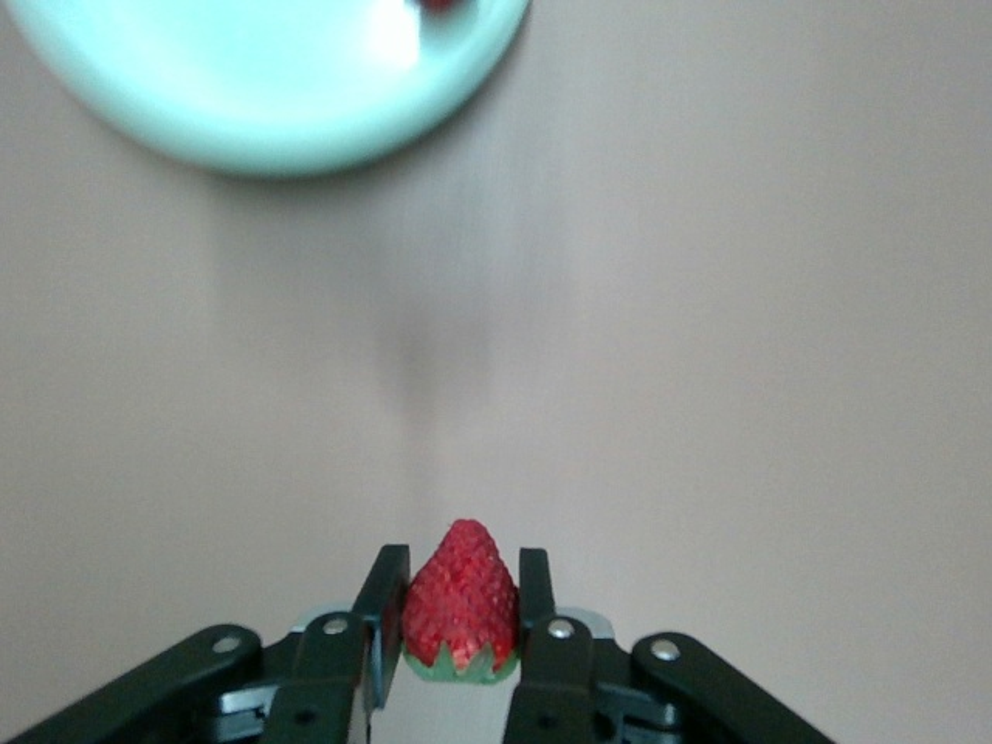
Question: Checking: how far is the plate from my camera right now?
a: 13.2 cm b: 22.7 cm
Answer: b

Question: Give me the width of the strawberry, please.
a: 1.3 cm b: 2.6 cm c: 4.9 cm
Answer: b

